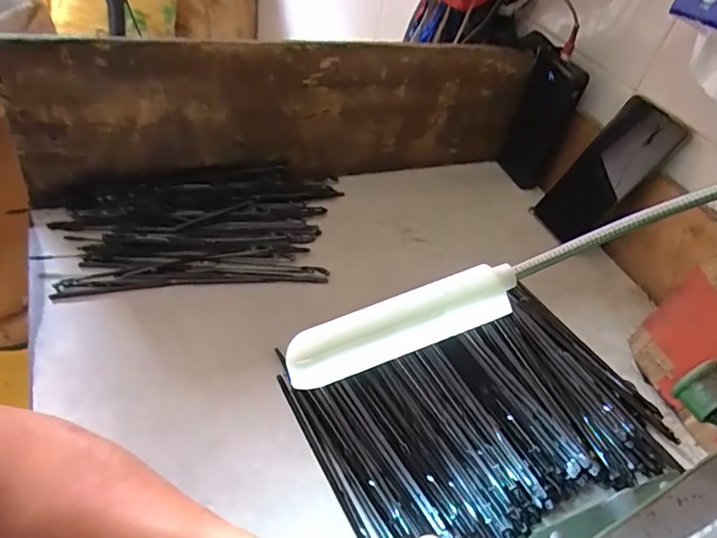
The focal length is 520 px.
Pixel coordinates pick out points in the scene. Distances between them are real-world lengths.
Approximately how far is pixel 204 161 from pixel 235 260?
0.417 ft

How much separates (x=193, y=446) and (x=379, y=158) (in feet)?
1.309

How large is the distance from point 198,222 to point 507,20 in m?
0.477

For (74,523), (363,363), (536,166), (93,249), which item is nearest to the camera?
(363,363)

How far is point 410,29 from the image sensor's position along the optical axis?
31.48 inches

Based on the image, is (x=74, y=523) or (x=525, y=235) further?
(x=525, y=235)

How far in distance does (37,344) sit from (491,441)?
0.353 metres

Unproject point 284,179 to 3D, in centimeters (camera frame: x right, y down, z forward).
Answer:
(-8.5, -10.2, 59.3)

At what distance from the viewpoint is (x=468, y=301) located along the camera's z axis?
7.31 inches

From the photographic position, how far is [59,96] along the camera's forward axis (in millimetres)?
445

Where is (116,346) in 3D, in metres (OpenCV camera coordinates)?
(-0.191, 0.061, 0.410)

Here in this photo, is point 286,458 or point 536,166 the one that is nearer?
point 286,458

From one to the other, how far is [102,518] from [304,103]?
0.420 meters

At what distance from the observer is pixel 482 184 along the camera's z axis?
639 millimetres

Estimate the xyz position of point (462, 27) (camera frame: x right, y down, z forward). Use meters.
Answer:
(0.126, -0.293, 0.634)

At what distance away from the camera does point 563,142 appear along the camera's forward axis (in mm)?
631

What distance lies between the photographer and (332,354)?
0.182 m

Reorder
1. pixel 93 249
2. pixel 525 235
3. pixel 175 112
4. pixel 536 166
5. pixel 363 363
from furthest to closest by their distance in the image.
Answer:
1. pixel 536 166
2. pixel 525 235
3. pixel 175 112
4. pixel 93 249
5. pixel 363 363

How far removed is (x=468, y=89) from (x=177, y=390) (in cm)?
46.9

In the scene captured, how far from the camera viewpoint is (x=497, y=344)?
0.453 metres

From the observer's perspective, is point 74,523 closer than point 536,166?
Yes

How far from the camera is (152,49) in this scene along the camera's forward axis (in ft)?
1.464

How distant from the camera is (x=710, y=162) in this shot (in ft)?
1.667
